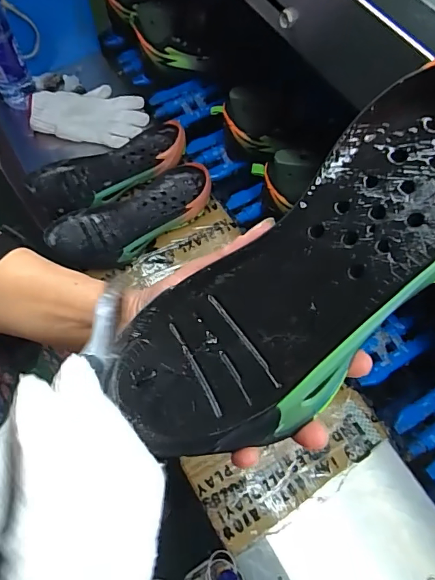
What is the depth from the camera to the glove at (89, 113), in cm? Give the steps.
Edge pixels: (30, 102), (149, 122)
True size parallel to the image plane ~ 21.2 cm
Size in the image = sqrt((149 - 30)**2 + (122 - 102)**2) = 121 px
Focal length ~ 440 px
Distance from the camera = focal length * true size / size in the image = 440 * 21.2 / 121 = 77.1 cm
